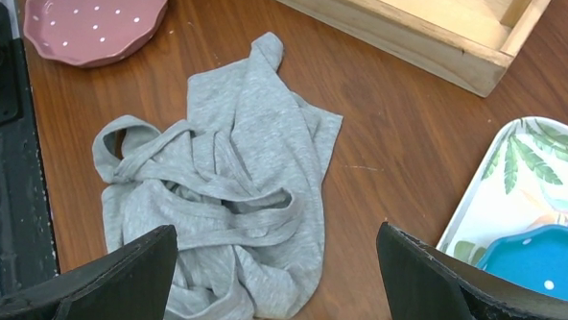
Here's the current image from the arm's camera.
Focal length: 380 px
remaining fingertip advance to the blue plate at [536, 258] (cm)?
8.2

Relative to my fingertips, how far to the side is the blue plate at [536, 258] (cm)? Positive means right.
+23.0

